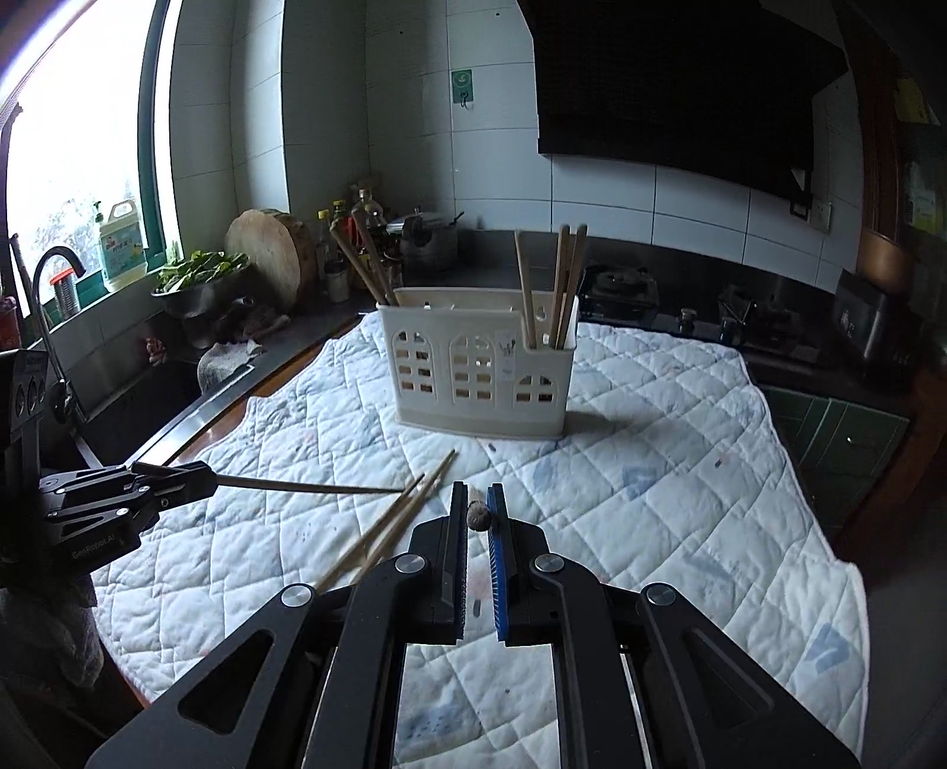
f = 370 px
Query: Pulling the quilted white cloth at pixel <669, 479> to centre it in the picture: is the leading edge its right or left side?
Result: left
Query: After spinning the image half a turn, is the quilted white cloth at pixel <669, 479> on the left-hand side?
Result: yes
